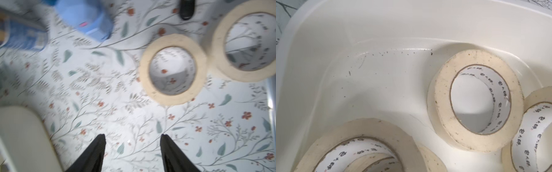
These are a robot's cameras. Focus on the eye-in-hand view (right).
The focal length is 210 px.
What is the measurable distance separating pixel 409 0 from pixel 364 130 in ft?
0.414

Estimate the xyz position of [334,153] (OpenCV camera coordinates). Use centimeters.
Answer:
(-6.9, 5.5, 18.2)

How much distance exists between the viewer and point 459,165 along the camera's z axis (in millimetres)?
259

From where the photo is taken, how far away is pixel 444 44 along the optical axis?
28.4 centimetres

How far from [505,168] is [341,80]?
0.226m

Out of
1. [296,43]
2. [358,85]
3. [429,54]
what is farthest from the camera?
[429,54]

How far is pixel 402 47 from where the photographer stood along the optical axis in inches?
10.84

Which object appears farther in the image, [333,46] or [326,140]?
[333,46]

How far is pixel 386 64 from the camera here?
0.886 feet

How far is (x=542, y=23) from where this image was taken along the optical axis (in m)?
0.234

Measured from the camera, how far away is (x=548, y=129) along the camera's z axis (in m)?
0.278

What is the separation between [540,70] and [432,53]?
0.495 feet

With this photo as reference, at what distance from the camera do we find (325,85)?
9.60 inches

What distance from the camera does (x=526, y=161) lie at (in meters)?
0.250

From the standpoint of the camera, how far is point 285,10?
0.868ft

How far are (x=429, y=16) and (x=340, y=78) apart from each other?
0.412 feet

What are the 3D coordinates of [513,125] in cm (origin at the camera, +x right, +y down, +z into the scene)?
(12.1, 4.5, 24.6)

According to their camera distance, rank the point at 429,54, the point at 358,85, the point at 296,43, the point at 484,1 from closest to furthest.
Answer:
the point at 296,43
the point at 484,1
the point at 358,85
the point at 429,54

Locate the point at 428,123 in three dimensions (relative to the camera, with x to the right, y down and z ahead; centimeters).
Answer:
(1.8, 4.6, 26.3)

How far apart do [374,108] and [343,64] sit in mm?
62

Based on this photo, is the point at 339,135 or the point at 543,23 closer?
the point at 339,135

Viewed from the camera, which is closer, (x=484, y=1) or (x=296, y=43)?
(x=296, y=43)

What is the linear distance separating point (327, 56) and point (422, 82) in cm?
11.7
